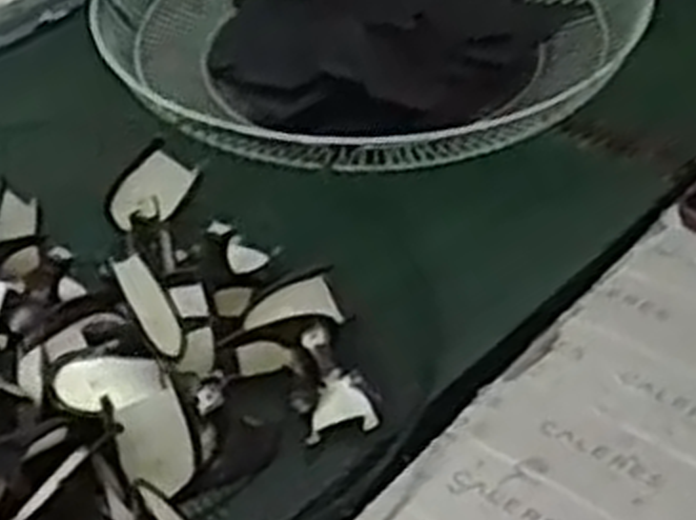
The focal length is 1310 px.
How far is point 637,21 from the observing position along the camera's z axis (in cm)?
103.5

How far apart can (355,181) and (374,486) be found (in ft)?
0.930

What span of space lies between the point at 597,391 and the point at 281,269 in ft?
0.803

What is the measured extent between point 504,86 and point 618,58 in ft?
0.312

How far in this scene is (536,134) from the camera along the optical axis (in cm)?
98.0

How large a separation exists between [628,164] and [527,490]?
1.246 ft

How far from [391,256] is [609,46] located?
0.957 ft

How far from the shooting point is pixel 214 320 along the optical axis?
77.6 centimetres

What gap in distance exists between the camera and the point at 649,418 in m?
0.695

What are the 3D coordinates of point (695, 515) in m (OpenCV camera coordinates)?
(0.171, 0.126, 0.654)

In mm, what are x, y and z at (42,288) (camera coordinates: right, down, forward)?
(-188, 18, 794)

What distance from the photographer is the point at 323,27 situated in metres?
1.038

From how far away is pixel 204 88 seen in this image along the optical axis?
3.432 ft

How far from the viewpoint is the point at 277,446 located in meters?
0.736

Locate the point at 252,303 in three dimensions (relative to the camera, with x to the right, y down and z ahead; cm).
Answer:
(-6.0, 2.7, 81.6)

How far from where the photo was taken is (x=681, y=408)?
0.708 m

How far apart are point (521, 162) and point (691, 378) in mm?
286

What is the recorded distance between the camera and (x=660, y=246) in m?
0.821

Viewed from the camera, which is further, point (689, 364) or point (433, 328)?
point (433, 328)

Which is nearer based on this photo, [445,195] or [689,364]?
[689,364]

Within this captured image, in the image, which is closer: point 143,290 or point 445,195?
point 143,290
